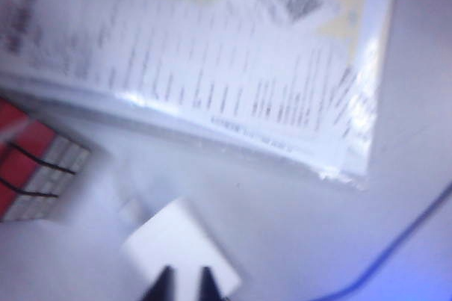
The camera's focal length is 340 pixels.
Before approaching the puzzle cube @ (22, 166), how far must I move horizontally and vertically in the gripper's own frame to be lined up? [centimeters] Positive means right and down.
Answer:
[-10.1, 2.7]
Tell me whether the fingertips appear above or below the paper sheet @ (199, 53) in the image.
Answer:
below
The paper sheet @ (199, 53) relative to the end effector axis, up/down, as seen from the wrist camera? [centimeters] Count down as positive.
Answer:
-1.1
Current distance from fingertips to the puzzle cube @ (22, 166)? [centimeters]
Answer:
13.9
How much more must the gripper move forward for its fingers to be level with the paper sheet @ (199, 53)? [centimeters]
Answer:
18.6
